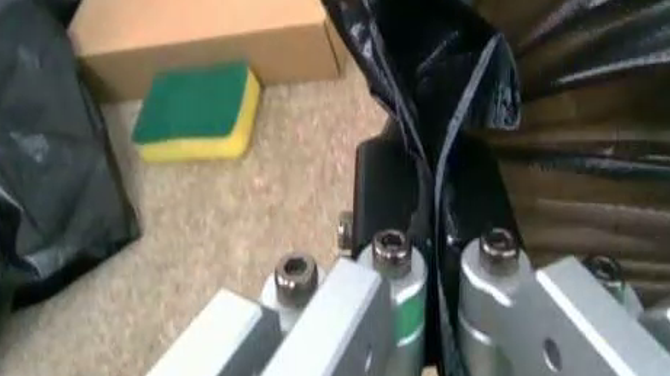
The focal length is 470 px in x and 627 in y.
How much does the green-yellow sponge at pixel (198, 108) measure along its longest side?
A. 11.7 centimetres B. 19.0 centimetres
A. 11.7 centimetres
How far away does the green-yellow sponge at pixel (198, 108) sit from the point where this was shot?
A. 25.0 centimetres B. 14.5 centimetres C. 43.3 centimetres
C. 43.3 centimetres
